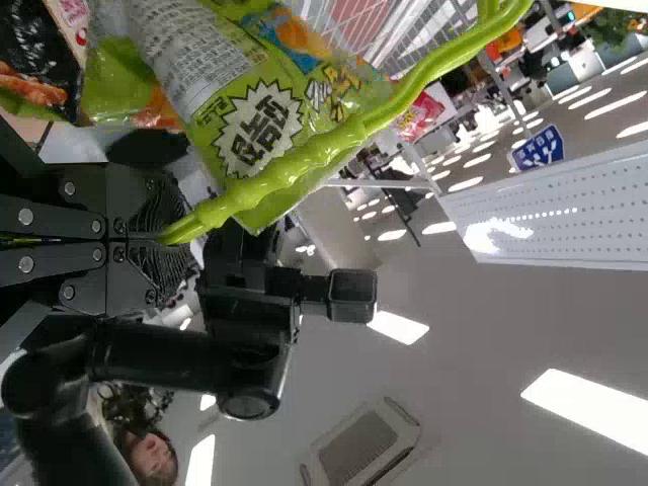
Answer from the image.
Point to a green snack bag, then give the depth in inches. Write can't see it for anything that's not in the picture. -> x=243, y=111, 7.5 inches
